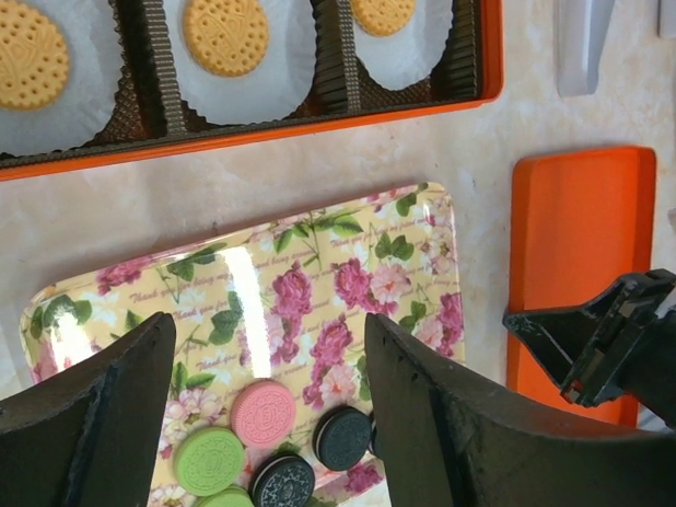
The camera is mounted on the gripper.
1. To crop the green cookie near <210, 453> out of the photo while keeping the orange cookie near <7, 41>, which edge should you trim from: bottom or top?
bottom
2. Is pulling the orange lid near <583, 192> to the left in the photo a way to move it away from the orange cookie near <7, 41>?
no
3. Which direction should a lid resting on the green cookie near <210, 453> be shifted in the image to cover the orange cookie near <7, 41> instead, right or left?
left
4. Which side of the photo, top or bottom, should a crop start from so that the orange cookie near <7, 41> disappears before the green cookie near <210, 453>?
top
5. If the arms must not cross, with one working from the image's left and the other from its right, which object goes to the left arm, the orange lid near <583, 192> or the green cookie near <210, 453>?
the green cookie
